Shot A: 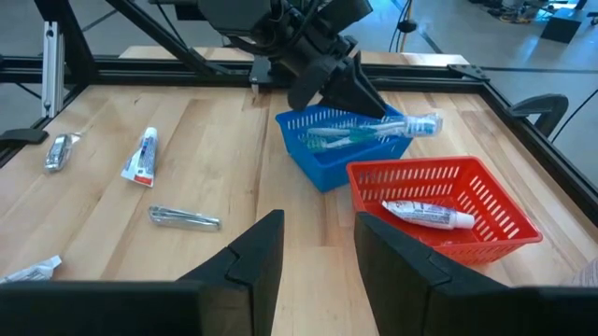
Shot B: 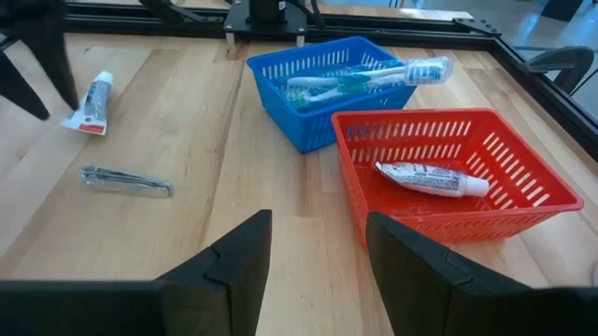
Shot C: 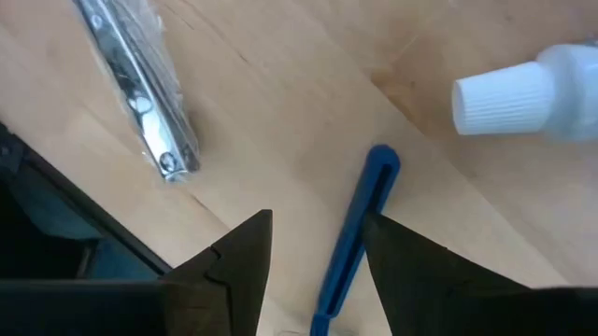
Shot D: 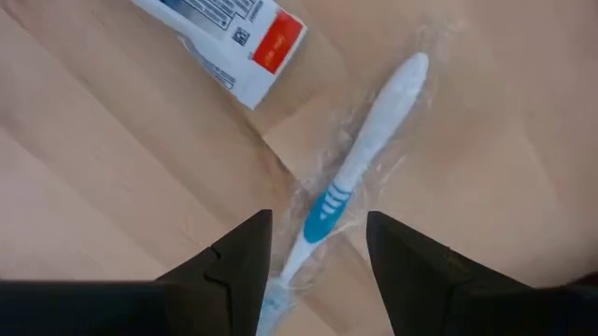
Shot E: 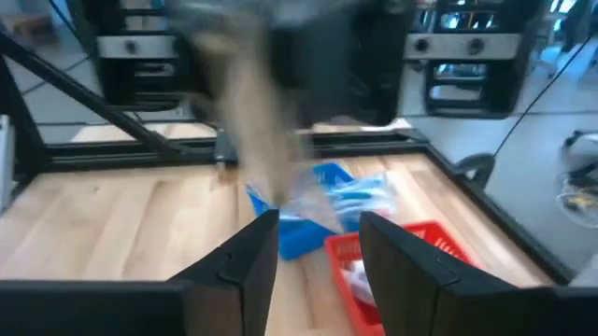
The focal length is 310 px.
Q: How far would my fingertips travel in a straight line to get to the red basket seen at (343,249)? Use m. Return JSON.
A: {"answer_m": 0.261}
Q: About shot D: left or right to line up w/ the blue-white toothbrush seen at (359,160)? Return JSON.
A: {"answer": "right"}
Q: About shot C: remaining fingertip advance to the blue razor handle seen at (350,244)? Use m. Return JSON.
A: {"answer_m": 0.011}
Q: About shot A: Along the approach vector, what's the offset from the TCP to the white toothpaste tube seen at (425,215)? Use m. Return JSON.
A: {"answer_m": 0.187}
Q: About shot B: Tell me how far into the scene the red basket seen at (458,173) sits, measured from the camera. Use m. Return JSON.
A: {"answer_m": 0.259}
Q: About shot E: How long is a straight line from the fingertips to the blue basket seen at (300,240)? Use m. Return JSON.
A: {"answer_m": 0.272}
